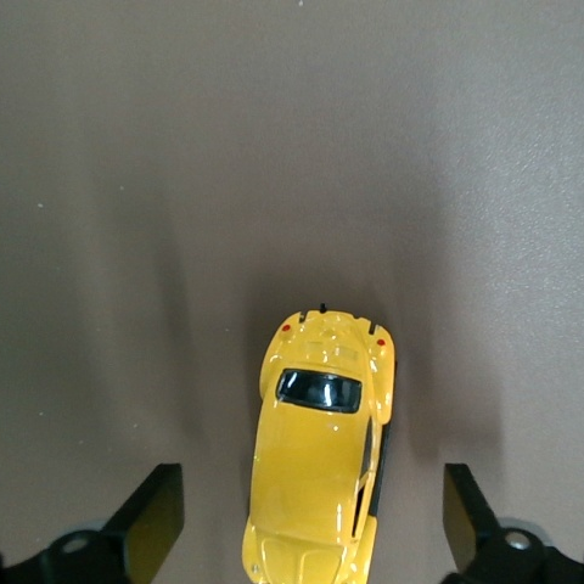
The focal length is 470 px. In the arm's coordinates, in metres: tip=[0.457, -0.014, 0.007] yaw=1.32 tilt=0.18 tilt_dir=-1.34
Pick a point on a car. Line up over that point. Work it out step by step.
Car: pixel (319, 456)
Going straight down, the gripper lands at: (313, 475)
Error right in the picture ≈ 0.007 m
Error up in the picture ≈ 0.017 m
Picture right, in the arm's axes = (cos(yaw), sin(yaw)) = (cos(1.32), sin(1.32)) = (0.248, 0.969)
Picture up, in the arm's axes = (-sin(yaw), cos(yaw)) = (-0.969, 0.248)
Move = error right * picture right + error up * picture up = 0.007 * (0.248, 0.969) + 0.017 * (-0.969, 0.248) = (-0.015, 0.011) m
Target = tip + move = (0.457, -0.014) + (-0.015, 0.011) = (0.442, -0.003) m
Distance to move = sqrt((-0.015)^2 + 0.011^2) = 0.019 m
Lined up before the move (within 0.02 m)? 0.019 < 0.02, so yes
